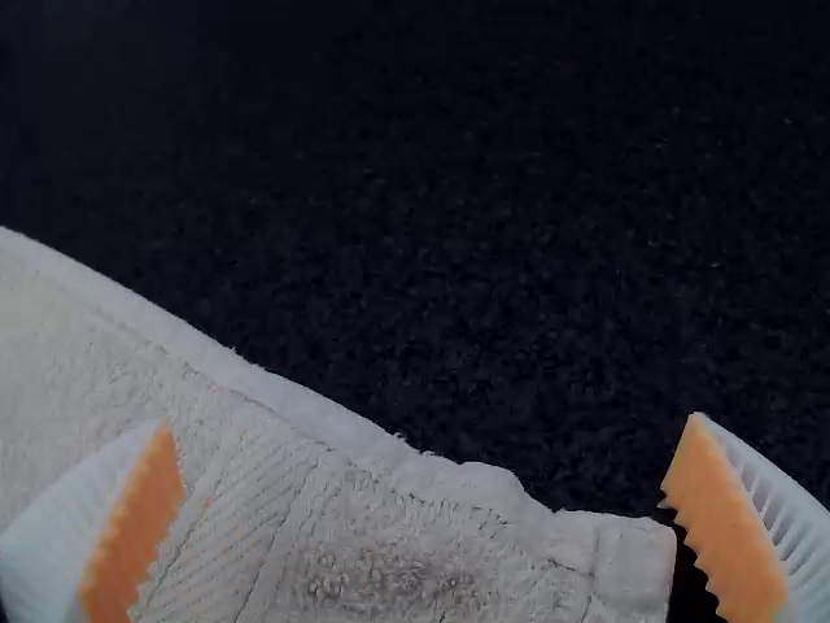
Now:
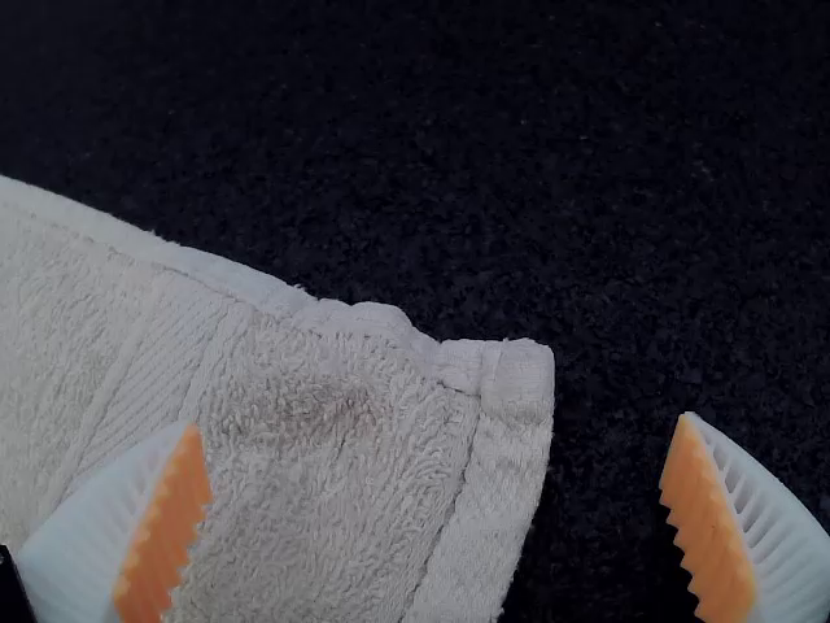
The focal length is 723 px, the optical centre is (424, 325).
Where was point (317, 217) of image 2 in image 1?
[420, 349]
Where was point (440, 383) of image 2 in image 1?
[551, 561]
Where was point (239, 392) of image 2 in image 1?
[328, 559]
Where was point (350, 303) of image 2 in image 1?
[458, 462]
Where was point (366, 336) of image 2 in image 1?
[474, 508]
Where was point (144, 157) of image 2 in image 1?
[223, 255]
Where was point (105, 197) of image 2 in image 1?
[179, 299]
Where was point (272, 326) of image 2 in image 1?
[369, 486]
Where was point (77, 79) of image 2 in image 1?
[147, 149]
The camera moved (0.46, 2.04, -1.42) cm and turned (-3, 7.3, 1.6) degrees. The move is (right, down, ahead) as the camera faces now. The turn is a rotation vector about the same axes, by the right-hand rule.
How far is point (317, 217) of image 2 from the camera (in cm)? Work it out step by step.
In image 1: (420, 349)
Lens distortion: small
With the camera's turn undone = (420, 349) rotated by (3, -7.3, -1.6) degrees = (327, 313)
Shift in y = 313 - 217 = 96 px
Pixels from centre = 313 - 325 = -12 px
Depth = (focal length · move down - pixels from centre · move ahead) / shift = (723 · 2.04 - (-12) · (-1.42)) / 96 = (1474.92 - 17.04) / 96 = 1457.88 / 96 = 15.2 cm
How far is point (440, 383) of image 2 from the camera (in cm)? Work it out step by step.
In image 1: (551, 561)
Lens distortion: too large to triangulate
Depth by eye ≈ 12.2 cm
